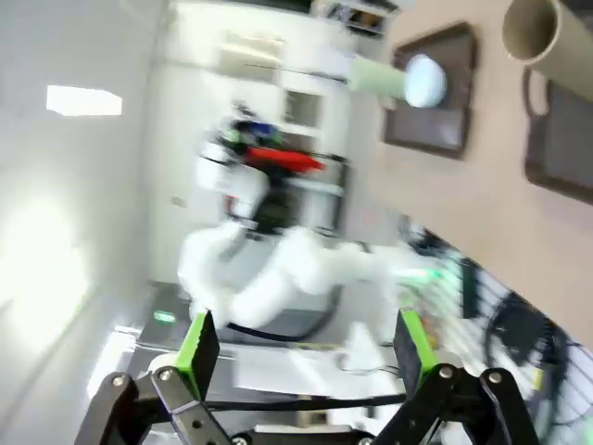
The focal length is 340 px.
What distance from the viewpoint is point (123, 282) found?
324.6 cm

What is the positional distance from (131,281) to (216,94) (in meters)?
2.420

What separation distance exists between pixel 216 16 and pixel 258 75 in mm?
949

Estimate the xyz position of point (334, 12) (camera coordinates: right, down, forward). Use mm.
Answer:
(325, -2128, 2814)

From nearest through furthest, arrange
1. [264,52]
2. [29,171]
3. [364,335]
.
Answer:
[364,335], [29,171], [264,52]

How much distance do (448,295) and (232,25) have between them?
12.965 feet

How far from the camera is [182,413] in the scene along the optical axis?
0.080m

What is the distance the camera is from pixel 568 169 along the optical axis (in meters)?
0.334

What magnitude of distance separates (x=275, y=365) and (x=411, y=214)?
2.494 ft

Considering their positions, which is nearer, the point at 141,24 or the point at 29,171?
the point at 29,171

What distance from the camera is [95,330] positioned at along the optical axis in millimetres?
2502

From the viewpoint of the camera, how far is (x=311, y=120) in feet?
13.129

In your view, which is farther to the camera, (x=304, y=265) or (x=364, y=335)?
(x=364, y=335)

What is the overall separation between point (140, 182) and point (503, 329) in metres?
3.861

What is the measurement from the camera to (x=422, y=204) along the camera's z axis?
2.384 ft

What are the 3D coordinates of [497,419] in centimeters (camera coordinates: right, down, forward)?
(5.6, 5.5, 7.4)

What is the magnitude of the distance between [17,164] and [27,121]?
10.00 inches

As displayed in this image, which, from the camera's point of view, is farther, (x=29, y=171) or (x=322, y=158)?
(x=322, y=158)

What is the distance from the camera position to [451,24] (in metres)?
0.550

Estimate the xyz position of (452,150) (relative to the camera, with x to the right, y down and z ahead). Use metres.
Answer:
(0.295, -0.154, 0.598)

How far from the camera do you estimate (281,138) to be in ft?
13.243

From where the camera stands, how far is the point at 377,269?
0.914 m

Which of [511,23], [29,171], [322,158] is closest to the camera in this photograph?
[511,23]
